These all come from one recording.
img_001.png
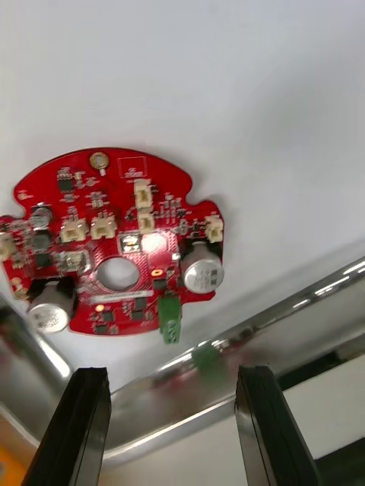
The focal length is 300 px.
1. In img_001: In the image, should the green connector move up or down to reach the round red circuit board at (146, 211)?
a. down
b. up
b
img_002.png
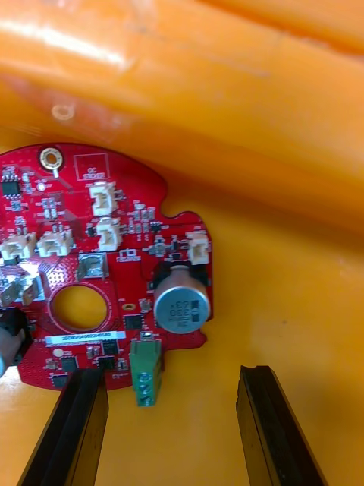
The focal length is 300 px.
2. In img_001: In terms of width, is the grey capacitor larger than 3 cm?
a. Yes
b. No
b
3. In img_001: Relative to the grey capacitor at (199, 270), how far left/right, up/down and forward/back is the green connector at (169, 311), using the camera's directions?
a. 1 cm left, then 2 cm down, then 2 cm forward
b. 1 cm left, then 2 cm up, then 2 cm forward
a
